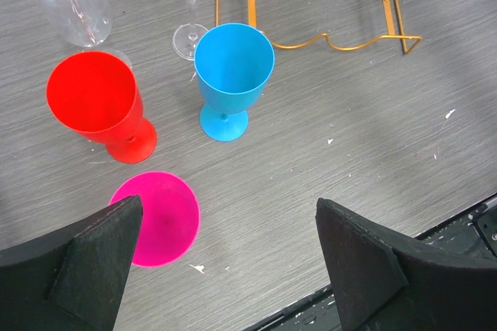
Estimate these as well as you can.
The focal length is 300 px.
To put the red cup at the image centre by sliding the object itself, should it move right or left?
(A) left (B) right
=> (B) right
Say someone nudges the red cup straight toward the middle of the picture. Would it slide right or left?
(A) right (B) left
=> (A) right
